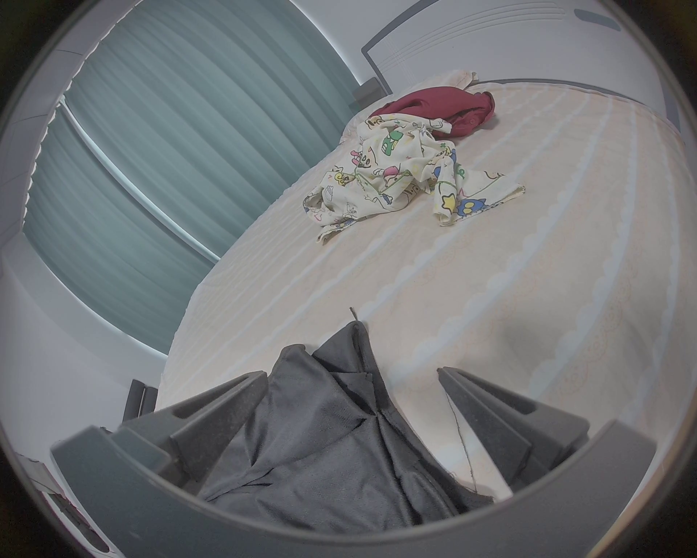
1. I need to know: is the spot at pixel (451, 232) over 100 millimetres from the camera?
yes
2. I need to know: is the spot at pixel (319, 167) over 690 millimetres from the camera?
yes
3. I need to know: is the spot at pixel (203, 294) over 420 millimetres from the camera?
yes
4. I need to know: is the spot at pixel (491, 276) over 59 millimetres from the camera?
yes
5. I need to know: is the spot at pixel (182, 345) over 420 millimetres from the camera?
yes
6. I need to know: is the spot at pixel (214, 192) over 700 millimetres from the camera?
yes
